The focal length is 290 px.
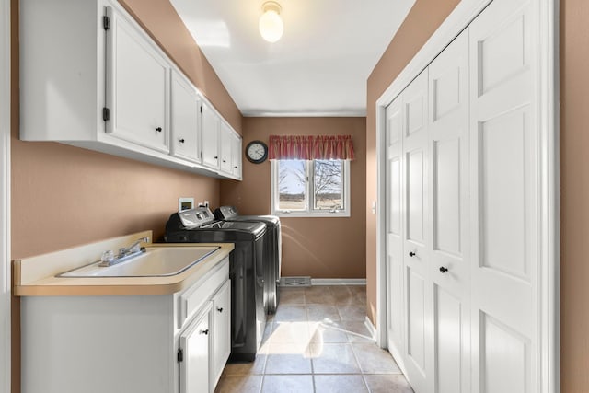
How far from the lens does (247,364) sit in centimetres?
216

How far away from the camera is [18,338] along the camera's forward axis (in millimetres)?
1089

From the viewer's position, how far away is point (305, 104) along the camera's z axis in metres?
3.68

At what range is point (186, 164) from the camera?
6.75 ft

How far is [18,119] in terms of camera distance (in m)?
1.08

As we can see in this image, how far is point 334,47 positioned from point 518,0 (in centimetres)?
151

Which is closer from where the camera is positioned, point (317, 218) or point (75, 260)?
point (75, 260)

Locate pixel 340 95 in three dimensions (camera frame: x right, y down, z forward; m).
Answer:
(0.54, -1.18, 3.36)

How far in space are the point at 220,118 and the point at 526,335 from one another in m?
2.73

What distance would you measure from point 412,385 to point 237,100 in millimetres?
3262

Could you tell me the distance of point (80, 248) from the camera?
1.38 m

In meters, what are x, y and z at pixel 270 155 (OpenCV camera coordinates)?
(-0.34, -0.58, 4.06)

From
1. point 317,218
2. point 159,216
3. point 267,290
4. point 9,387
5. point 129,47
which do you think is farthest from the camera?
point 317,218

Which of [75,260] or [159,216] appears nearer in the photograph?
[75,260]

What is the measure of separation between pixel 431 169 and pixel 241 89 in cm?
233

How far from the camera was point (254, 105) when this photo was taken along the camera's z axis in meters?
3.72

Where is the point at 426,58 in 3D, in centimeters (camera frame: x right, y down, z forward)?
(73, -76, 160)

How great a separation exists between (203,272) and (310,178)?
115 inches

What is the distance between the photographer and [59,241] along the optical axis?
4.15 feet

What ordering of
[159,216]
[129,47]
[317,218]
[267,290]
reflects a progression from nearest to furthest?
[129,47] → [159,216] → [267,290] → [317,218]

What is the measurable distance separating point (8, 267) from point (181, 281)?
0.59 m

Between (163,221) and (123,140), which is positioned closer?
(123,140)

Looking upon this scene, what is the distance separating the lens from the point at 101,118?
3.69 feet
